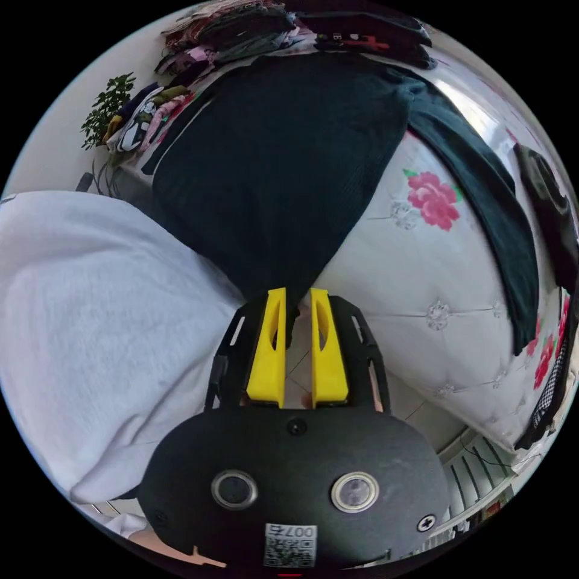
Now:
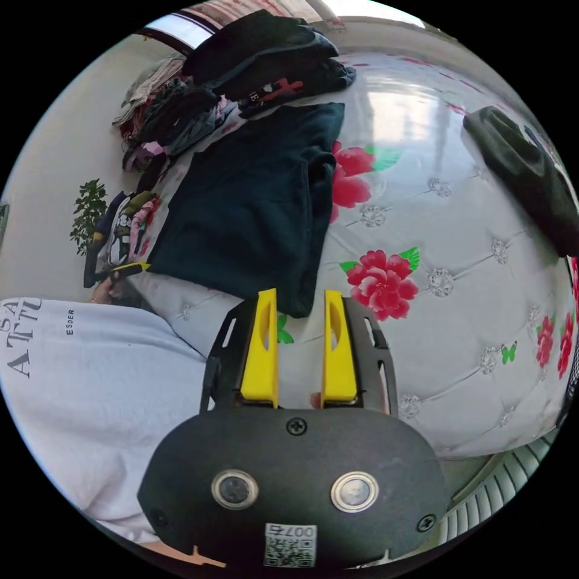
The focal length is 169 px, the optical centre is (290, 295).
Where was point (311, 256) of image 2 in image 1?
[378, 154]
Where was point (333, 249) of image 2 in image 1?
[398, 158]
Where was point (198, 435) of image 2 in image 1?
on the gripper
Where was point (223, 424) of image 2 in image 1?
on the gripper
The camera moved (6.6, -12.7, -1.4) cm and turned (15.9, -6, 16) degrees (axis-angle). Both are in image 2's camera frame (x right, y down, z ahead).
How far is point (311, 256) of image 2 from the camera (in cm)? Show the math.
In image 1: (378, 154)
Lens distortion: too large to triangulate
Depth by eye ≈ 23.6 cm
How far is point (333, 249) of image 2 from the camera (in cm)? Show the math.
In image 1: (398, 158)
Lens distortion: too large to triangulate
Depth by eye ≈ 23.0 cm
